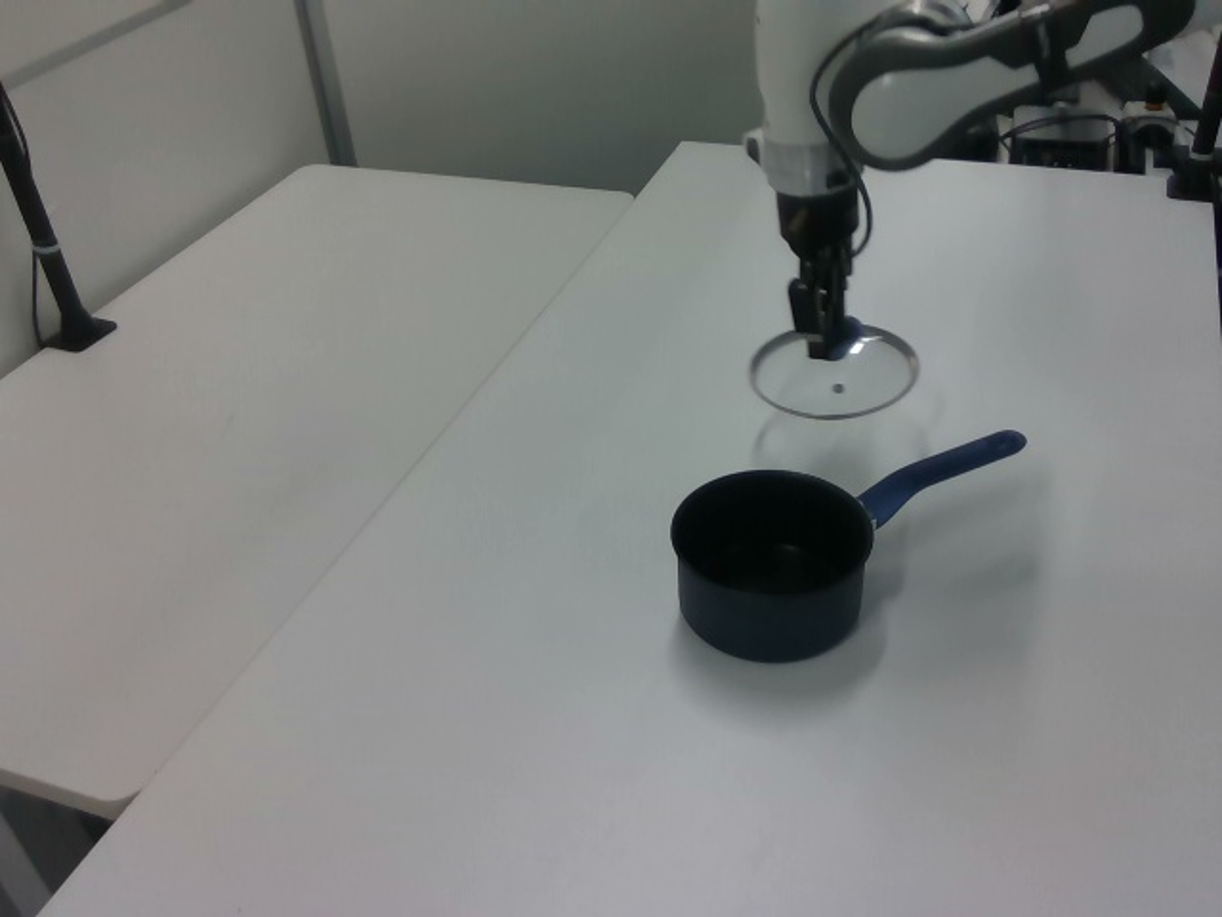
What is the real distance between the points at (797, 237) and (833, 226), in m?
0.04
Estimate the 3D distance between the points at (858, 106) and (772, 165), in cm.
16.2
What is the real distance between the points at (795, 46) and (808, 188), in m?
0.12
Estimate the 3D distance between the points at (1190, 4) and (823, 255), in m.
0.36
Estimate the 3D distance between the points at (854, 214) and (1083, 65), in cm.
26.1
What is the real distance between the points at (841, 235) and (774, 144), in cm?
10.7
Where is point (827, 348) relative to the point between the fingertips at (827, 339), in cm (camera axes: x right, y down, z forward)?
-0.7, 1.3, -3.5
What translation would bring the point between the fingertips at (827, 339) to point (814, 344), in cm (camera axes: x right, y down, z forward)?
-2.0, 1.0, -4.0
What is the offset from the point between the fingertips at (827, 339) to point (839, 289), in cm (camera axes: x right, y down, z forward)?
1.0, -4.9, -0.7
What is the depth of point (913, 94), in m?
0.86
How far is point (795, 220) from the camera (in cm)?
105.8
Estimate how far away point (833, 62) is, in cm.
95.8
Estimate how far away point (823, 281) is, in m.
1.09
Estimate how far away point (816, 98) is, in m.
0.97
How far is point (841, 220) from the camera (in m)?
1.05
